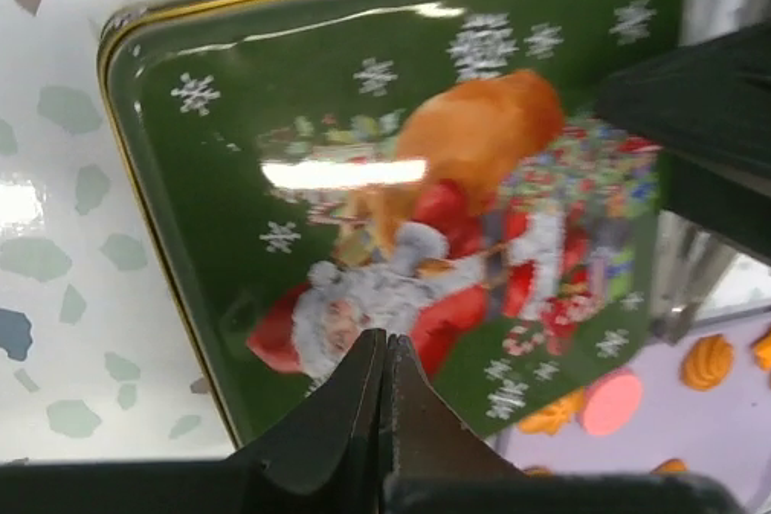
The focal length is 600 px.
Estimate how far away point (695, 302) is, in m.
0.327
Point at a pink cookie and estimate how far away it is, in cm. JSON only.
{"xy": [614, 398], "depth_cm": 35.2}
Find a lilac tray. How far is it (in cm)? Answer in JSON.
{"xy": [733, 430], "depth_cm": 45.2}
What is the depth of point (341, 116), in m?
0.143
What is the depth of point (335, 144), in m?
0.146
